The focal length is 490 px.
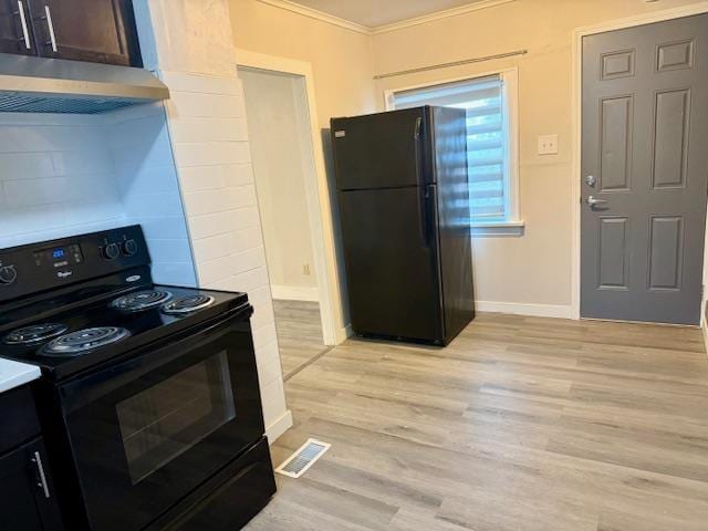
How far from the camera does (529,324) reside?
12.1 feet

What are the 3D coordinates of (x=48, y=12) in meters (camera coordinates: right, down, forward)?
(-0.97, -0.80, 1.55)

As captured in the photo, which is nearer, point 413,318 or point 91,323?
point 91,323

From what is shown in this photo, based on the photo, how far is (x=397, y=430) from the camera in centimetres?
243

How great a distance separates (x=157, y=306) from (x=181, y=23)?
3.57 ft

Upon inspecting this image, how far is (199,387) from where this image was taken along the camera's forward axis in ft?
5.46

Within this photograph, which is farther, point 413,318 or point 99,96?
point 413,318

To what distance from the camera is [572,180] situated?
3.48 metres

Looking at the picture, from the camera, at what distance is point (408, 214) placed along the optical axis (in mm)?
3209

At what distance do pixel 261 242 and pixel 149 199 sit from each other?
0.52m

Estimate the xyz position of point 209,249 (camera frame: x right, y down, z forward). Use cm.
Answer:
(-60, -7, 202)

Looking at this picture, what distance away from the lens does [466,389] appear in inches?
109

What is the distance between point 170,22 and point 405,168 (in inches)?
66.1

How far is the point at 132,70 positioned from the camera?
1.73m

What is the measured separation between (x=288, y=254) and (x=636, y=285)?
306 cm

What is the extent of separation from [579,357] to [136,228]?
8.60 feet

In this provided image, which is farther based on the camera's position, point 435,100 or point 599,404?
point 435,100

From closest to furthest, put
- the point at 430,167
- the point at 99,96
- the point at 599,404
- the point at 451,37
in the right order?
1. the point at 99,96
2. the point at 599,404
3. the point at 430,167
4. the point at 451,37

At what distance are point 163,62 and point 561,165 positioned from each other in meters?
2.75

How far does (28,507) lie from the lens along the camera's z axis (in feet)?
4.03

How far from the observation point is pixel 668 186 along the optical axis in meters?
3.20

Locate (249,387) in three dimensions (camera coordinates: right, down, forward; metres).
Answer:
(-0.39, 0.46, 1.84)

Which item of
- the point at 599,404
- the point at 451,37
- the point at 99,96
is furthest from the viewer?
the point at 451,37
